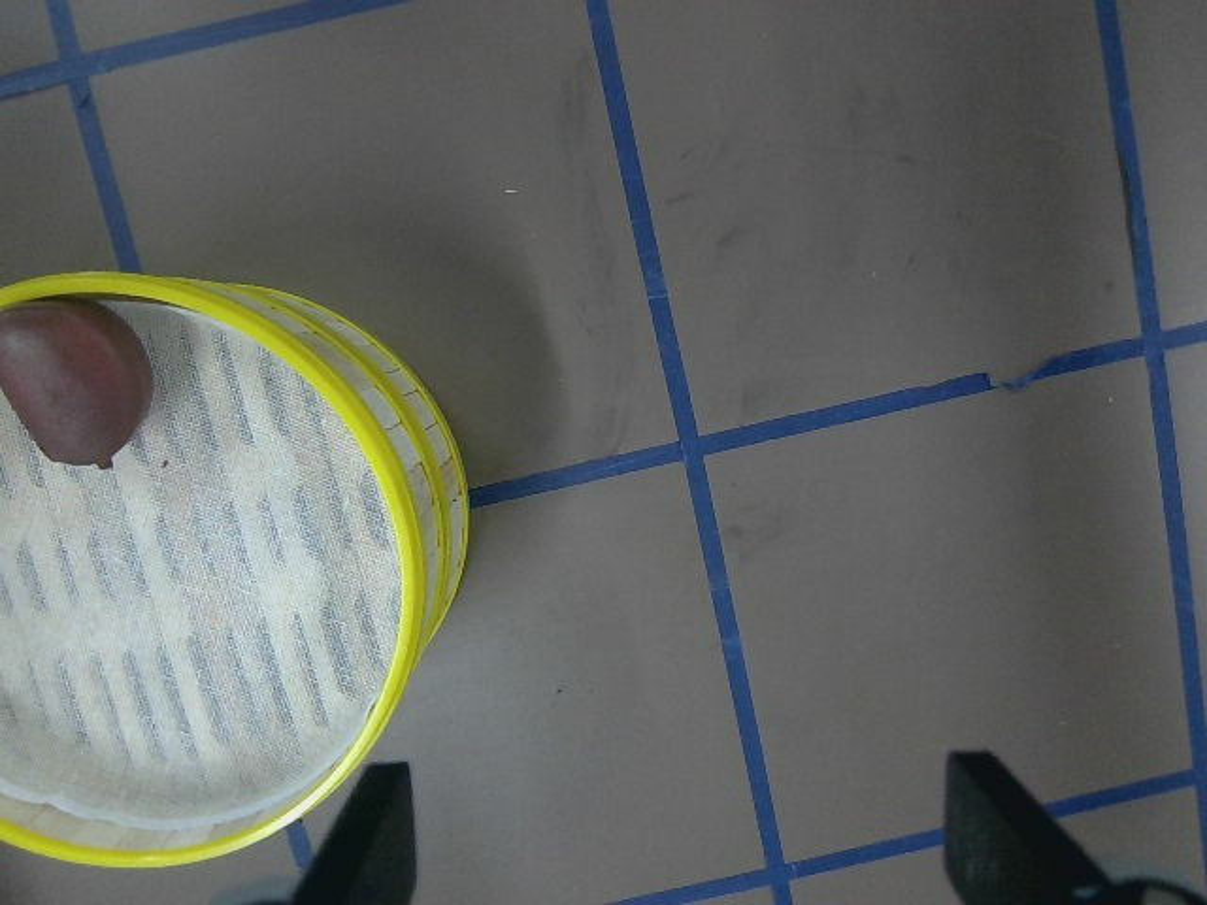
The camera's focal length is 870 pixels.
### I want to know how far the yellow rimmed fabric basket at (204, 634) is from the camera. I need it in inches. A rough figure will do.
~14 inches

